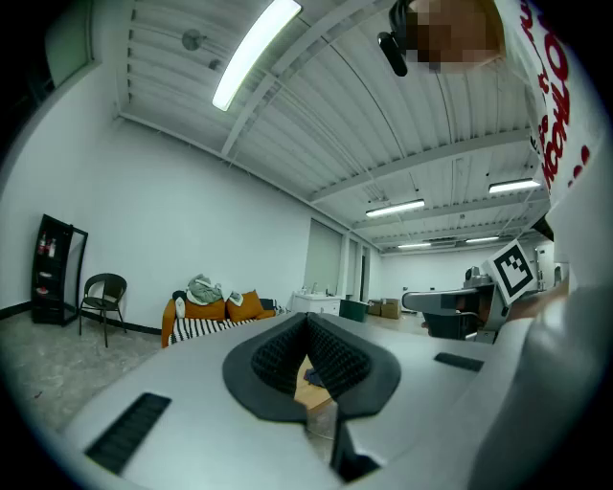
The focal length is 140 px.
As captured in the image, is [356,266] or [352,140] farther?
[356,266]

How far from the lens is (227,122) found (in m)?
1.512

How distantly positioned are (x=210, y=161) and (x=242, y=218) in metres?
1.112

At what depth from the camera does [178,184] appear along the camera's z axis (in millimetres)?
1592

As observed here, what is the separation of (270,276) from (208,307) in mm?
1159

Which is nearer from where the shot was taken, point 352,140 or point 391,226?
point 352,140

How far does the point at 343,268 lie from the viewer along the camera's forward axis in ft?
13.672

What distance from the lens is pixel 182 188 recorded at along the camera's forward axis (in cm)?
162.9

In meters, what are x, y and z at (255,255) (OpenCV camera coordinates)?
(-0.829, 0.219, 2.335)

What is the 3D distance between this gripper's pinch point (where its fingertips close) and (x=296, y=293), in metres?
2.798

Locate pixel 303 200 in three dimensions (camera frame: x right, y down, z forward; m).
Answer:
(-0.038, -0.885, 3.002)

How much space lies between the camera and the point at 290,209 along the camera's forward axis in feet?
9.755

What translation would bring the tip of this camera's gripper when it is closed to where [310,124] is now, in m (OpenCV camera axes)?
(0.067, -1.547, 1.433)

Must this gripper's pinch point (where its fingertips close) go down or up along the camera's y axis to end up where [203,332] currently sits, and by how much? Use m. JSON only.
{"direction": "down", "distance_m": 0.867}

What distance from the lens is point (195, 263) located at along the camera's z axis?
5.581 ft

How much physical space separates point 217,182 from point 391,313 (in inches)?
231.11

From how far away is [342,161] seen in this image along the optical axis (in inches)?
82.12

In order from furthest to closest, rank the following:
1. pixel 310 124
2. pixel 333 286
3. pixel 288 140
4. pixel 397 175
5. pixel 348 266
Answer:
1. pixel 348 266
2. pixel 333 286
3. pixel 397 175
4. pixel 288 140
5. pixel 310 124

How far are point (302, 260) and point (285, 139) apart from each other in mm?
2247

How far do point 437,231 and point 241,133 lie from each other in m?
5.683

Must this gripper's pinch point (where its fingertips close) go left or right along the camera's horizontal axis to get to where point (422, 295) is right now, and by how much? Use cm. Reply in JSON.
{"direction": "right", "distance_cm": 15.6}

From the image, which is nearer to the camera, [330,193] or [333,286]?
[330,193]

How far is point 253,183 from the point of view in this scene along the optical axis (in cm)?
243.4

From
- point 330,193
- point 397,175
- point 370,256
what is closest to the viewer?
point 397,175

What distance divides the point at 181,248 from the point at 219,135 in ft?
5.761

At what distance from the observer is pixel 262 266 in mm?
2403

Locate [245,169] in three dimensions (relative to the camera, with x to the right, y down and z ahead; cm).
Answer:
(-99.6, -121.7, 218.9)
